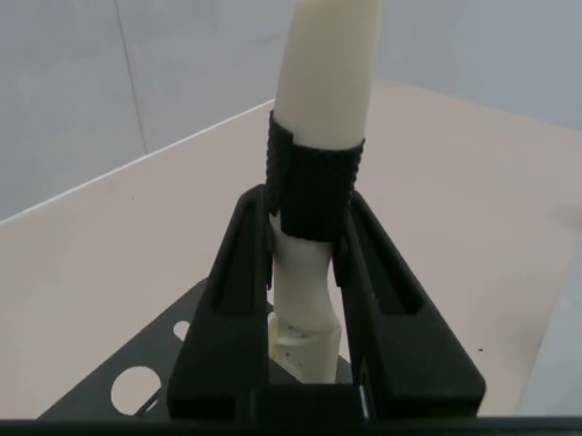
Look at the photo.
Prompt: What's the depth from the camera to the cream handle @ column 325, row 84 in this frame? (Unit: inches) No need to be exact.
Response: Around 3 inches.

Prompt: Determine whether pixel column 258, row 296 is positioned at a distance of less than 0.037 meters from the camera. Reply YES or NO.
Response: NO.

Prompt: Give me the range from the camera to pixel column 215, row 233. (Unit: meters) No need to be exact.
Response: Around 0.49 meters.

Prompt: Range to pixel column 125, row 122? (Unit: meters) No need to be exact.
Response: Around 0.52 meters.

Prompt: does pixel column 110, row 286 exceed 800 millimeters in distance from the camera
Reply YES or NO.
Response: NO.

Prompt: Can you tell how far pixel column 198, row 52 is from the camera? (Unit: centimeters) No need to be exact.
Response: Around 56 centimeters.

